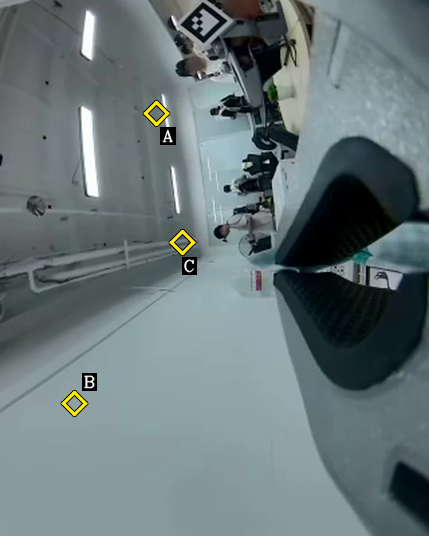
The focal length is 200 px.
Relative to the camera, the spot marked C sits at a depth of 4.64 m.
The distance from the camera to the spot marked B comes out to 0.63 m.
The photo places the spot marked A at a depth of 4.60 m.
